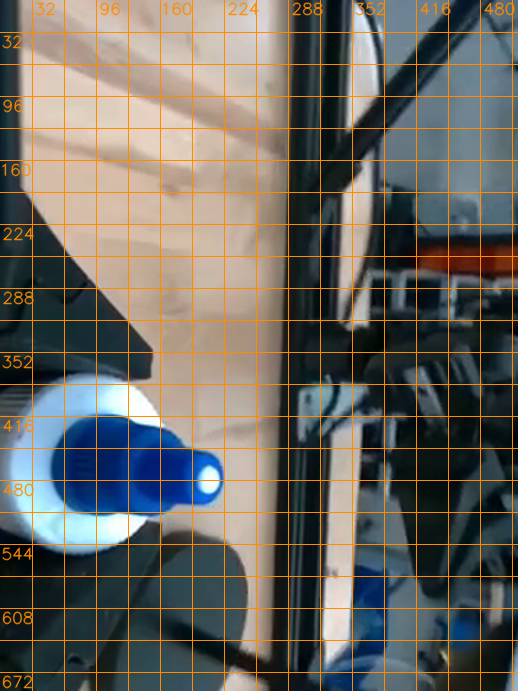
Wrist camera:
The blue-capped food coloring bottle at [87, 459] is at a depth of 7.7cm.
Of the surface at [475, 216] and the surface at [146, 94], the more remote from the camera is the surface at [475, 216].
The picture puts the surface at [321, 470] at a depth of 58.5cm.
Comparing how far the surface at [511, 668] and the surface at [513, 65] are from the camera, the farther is the surface at [513, 65].
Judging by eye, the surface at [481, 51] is 371.3cm from the camera.
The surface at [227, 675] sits 50.5cm from the camera.
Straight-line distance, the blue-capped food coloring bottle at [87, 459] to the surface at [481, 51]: 426.7cm.
